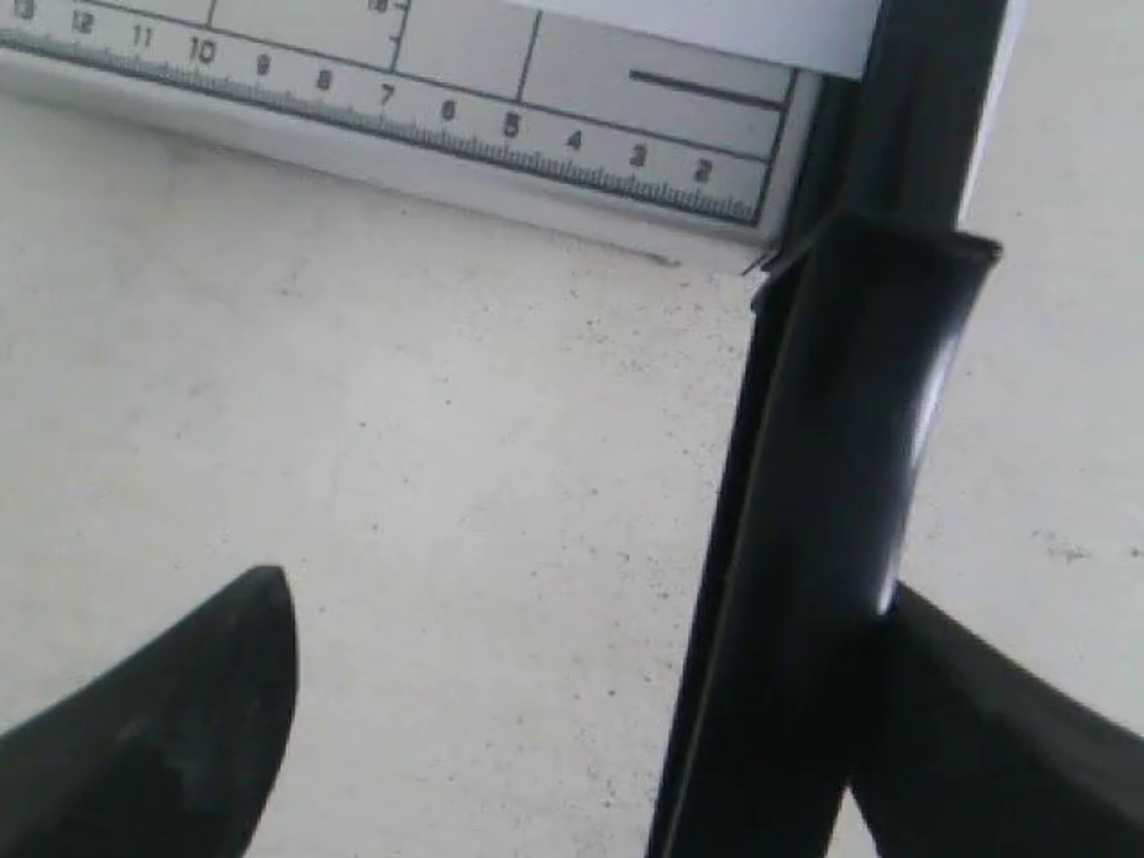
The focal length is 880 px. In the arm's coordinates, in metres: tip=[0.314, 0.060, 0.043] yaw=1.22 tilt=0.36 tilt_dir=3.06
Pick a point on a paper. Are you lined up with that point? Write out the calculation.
Paper: pixel (824, 36)
Going straight down, the gripper lands at: (589, 550)
Offset right in the picture ~ 0.036 m
Offset up in the picture ~ 0.085 m
Picture right, in the arm's axes = (cos(yaw), sin(yaw)) = (cos(1.22), sin(1.22)) = (0.344, 0.939)
Picture up, in the arm's axes = (-sin(yaw), cos(yaw)) = (-0.939, 0.344)
Move = offset right * picture right + offset up * picture up = 0.036 * (0.344, 0.939) + 0.085 * (-0.939, 0.344) = (-0.067, 0.063) m
Goal = tip + move = (0.314, 0.060) + (-0.067, 0.063) = (0.247, 0.123) m
Length of the move = sqrt((-0.067)**2 + 0.063**2) = 0.092 m
Lined up (within 0.02 m)? 0.092 >= 0.02, so no
